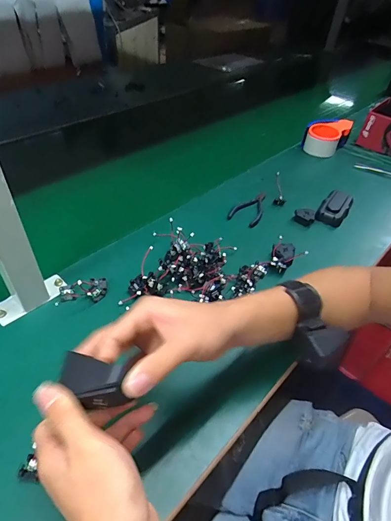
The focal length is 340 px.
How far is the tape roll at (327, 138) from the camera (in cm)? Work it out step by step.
Edges: (303, 137), (349, 136)
True size ≈ 12.3 cm
Size in pixels = √((349 - 303)² + (137 - 136)²) = 46 px
Depth = focal length × true size / size in pixels = 340 × 12.3 / 46 = 90.9 cm
